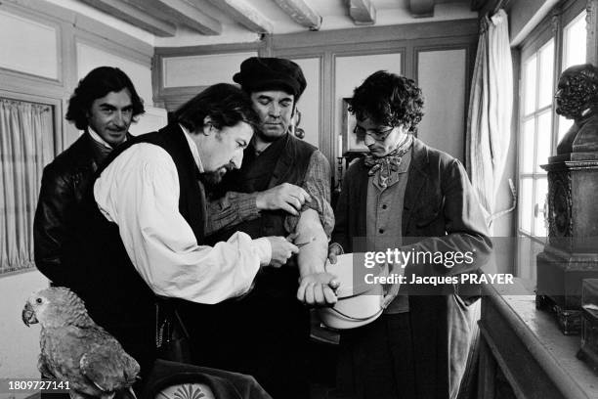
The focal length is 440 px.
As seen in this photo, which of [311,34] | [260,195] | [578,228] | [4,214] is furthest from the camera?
[311,34]

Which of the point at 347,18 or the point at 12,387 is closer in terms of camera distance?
the point at 12,387

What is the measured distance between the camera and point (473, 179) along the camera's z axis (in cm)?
356

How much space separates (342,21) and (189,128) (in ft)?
12.1

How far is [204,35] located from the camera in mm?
4965

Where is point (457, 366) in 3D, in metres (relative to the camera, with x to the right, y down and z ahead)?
(0.58, 0.61, 1.61)

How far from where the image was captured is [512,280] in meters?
1.56

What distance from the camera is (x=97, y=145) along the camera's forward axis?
178 centimetres

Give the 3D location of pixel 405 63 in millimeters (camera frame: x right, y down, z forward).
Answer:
(1058, -1348, 4383)

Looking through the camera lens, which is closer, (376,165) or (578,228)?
(578,228)

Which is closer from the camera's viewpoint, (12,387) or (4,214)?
(12,387)

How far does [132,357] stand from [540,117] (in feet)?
9.66

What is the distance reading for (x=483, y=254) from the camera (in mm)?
1543

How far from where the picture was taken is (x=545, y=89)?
290cm

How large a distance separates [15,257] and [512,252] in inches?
146

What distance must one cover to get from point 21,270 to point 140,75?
97.2 inches

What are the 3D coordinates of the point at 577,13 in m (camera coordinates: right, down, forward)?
(1.41, -0.94, 2.24)

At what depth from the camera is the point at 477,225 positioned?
156cm

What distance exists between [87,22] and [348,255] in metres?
3.71

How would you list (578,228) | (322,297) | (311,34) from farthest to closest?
(311,34)
(322,297)
(578,228)

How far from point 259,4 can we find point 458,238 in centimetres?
350

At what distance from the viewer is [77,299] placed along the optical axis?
1.13 m

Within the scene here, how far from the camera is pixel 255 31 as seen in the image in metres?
4.73
